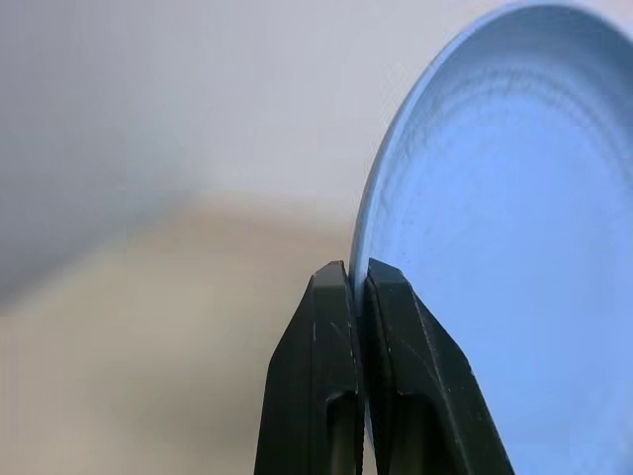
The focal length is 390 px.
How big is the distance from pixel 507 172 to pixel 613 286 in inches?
3.18

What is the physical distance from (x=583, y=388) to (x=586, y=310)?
32 millimetres

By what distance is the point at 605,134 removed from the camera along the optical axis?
163mm

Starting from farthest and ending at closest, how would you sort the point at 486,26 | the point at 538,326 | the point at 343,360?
the point at 538,326, the point at 486,26, the point at 343,360

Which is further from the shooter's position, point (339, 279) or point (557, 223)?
point (557, 223)

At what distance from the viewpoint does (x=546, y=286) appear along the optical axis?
0.486 ft

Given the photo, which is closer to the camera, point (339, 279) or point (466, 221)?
point (339, 279)

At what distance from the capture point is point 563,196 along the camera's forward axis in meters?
0.15

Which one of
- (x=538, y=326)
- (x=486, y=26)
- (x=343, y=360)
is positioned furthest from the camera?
(x=538, y=326)

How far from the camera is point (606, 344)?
0.16 meters

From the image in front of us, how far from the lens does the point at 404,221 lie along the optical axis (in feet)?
0.39

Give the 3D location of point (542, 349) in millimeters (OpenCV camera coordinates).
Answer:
(85, 42, 146)

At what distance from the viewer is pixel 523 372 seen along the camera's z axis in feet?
0.46

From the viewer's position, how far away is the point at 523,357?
141 millimetres

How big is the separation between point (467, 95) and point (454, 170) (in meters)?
0.03

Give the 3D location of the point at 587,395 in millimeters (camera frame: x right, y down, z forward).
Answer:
(110, 64, 158)

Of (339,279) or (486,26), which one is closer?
(339,279)

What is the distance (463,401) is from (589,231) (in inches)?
5.55

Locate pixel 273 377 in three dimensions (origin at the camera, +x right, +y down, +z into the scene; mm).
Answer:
(-7, 22, 63)

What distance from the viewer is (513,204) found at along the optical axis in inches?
5.54

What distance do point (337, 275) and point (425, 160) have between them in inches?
2.33

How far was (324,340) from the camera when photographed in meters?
0.07
